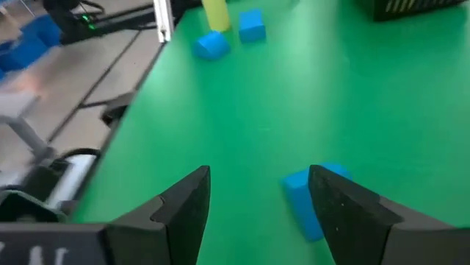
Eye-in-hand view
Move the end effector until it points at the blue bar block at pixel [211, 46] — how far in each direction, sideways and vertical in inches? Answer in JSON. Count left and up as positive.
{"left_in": 1.5, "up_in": 2.1}
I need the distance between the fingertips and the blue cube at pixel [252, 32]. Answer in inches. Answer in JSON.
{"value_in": 8.7}
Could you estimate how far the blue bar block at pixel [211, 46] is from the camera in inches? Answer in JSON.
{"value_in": 10.5}
